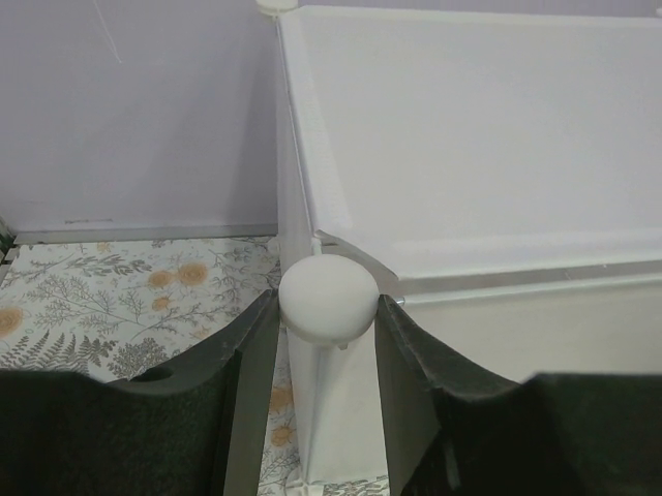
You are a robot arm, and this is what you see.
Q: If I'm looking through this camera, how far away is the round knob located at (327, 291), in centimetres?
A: ~13 cm
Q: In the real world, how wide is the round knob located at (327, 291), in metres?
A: ~0.03 m
